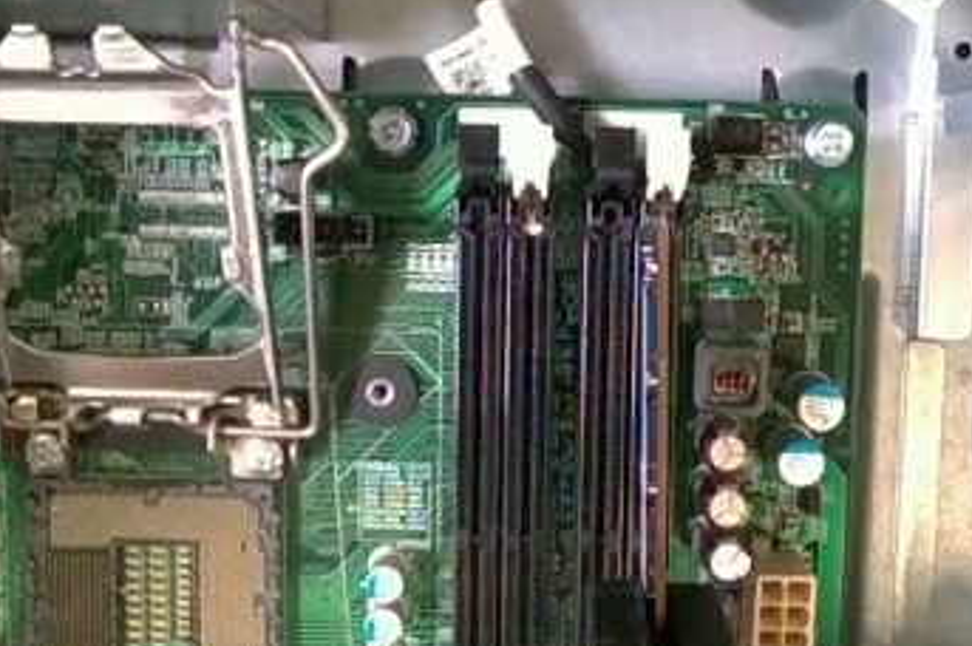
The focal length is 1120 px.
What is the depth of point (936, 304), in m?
0.19
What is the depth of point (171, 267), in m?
0.18
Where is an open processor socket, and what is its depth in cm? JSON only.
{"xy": [157, 602], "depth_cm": 18.8}
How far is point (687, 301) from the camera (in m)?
0.18
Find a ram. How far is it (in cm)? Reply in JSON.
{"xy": [661, 400], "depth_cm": 17.3}
